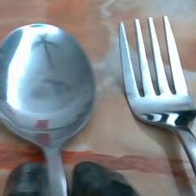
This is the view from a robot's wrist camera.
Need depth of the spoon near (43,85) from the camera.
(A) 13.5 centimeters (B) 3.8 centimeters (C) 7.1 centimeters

A

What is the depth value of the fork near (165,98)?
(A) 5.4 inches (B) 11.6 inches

A

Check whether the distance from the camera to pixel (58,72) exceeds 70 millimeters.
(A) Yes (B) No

A

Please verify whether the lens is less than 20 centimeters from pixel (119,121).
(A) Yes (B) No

A

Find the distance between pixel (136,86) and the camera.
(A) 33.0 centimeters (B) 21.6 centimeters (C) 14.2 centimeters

C

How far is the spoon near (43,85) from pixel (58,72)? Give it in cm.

0.8 centimeters.

